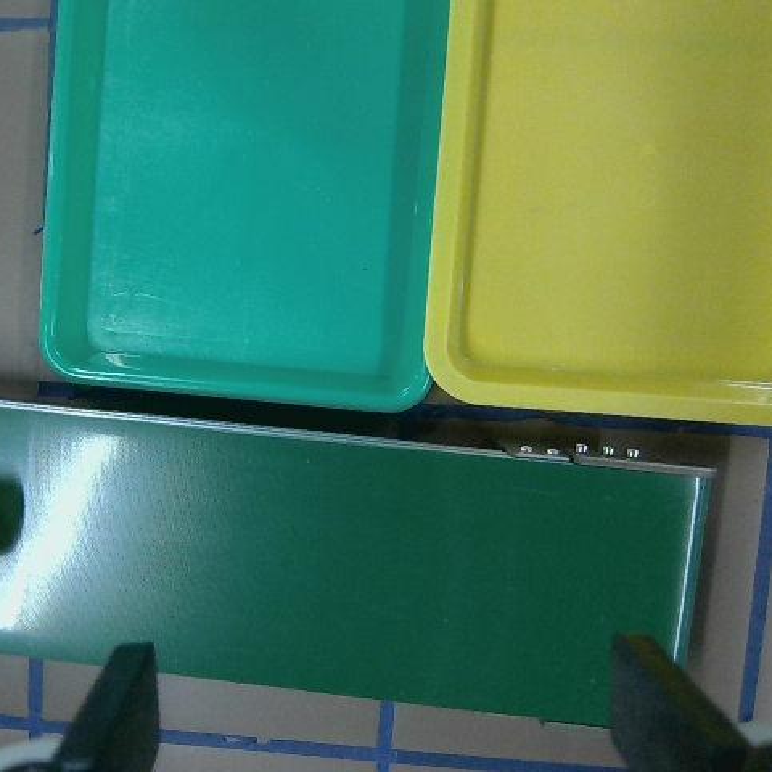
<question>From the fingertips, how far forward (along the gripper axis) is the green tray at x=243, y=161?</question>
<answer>Around 343 millimetres to go.</answer>
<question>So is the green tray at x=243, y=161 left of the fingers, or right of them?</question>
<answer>Left!</answer>
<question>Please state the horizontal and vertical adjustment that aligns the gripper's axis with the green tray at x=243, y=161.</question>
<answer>Move the gripper 64 millimetres left and 166 millimetres up.</answer>
